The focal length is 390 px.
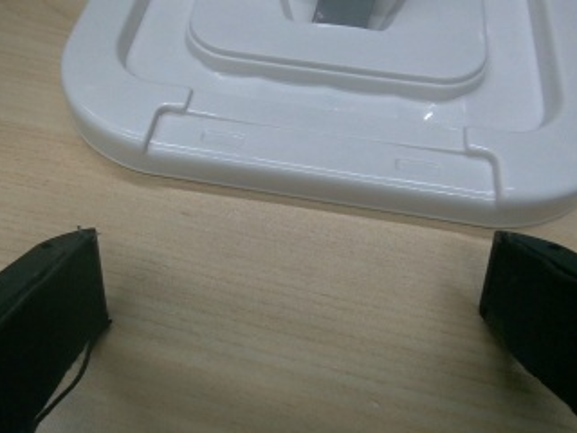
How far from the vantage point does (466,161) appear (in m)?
0.108

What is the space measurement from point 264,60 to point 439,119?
2.21 inches

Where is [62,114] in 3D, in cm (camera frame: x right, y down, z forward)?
(-7.3, -3.3, 12.0)

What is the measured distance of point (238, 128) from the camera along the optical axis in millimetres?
108

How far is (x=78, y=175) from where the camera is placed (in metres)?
0.110

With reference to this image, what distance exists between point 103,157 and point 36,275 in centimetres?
6.1

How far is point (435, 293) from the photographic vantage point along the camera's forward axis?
0.102m

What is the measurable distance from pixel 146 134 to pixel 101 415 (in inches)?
2.72

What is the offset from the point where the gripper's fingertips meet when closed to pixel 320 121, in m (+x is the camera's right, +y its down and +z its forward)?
(0.009, -0.034, 0.001)

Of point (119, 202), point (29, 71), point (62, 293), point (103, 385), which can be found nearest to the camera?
point (62, 293)

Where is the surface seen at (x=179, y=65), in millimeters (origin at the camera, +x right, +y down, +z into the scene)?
(-35, -48, 123)

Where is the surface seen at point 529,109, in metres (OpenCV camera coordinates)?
(0.073, -0.033, 0.124)

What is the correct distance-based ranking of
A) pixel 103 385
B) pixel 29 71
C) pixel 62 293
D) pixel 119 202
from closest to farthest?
pixel 62 293 < pixel 103 385 < pixel 119 202 < pixel 29 71

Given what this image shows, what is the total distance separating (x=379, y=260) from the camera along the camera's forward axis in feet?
0.343

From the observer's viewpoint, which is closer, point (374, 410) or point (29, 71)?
point (374, 410)

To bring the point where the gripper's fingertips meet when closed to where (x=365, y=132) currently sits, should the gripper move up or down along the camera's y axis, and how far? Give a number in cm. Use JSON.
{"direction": "up", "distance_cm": 3.0}

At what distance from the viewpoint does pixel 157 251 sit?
0.101 m

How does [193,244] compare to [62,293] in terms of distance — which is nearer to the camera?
[62,293]

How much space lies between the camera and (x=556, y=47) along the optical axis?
129 millimetres

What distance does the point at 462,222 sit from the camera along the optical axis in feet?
0.359

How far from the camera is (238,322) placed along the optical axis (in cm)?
9.4

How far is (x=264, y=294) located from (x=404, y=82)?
0.250 feet

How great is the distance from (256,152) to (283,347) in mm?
50

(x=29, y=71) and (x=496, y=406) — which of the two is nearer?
(x=496, y=406)

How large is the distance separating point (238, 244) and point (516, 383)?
73 mm

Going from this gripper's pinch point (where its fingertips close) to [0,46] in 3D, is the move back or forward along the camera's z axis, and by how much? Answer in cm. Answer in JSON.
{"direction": "forward", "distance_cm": 2.0}

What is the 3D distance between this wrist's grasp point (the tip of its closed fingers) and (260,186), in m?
0.017
